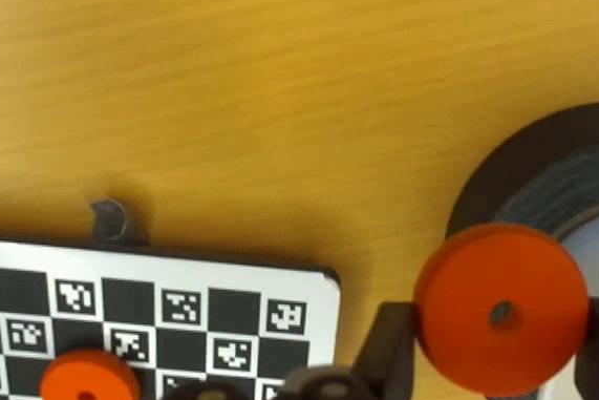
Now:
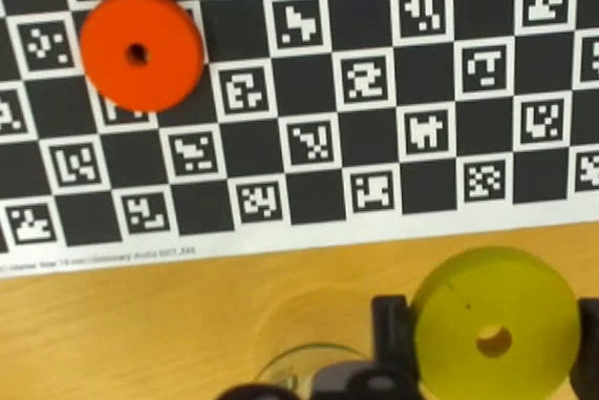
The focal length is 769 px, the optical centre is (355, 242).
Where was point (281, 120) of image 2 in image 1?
out of view
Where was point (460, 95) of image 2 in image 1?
out of view
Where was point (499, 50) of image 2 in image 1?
out of view
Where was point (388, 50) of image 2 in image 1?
out of view
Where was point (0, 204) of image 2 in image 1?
out of view
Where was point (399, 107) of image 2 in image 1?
out of view
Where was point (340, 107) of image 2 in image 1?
out of view
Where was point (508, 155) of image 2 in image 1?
out of view
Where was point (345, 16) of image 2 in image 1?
out of view
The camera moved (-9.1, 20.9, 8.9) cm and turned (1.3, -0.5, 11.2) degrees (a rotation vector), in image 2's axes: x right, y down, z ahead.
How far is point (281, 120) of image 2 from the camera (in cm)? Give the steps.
Match in image 1: out of view, so can't triangulate
Estimated depth ~ 25.8 cm
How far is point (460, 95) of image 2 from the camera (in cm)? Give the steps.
Match in image 1: out of view, so can't triangulate
Estimated depth ~ 25.8 cm
